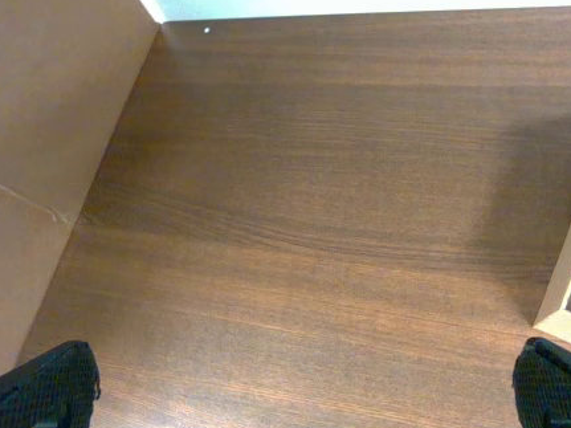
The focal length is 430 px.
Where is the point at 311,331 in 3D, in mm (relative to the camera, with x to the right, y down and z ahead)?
(33, 142, 518)

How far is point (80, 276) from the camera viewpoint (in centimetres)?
65.3

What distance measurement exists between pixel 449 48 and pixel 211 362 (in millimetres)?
555

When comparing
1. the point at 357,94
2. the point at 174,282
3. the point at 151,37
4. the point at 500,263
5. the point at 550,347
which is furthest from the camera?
the point at 151,37

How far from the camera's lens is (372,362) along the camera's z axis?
484 mm

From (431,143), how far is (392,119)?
6.7 cm

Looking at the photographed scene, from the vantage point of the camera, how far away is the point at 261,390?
50.8 centimetres

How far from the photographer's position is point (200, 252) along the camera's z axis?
60.8 centimetres

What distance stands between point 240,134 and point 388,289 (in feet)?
1.086

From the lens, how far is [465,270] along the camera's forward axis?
0.492 m

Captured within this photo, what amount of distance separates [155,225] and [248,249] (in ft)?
0.518

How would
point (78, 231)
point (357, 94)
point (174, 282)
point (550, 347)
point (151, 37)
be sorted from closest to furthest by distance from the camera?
point (550, 347) → point (174, 282) → point (357, 94) → point (78, 231) → point (151, 37)

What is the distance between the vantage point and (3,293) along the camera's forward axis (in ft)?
1.966

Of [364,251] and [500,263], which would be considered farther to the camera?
[364,251]

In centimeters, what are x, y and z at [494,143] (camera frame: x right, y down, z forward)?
(27.4, -9.2, 54.5)

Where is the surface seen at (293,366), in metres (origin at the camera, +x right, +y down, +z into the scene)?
(0.010, 0.179, 0.508)

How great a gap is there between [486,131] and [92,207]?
60.1 cm

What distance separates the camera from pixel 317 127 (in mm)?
636

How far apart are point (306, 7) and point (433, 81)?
10.48 inches

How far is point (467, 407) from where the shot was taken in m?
0.438

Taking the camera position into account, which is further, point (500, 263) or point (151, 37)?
point (151, 37)

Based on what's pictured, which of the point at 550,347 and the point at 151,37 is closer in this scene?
the point at 550,347

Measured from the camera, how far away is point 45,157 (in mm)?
637
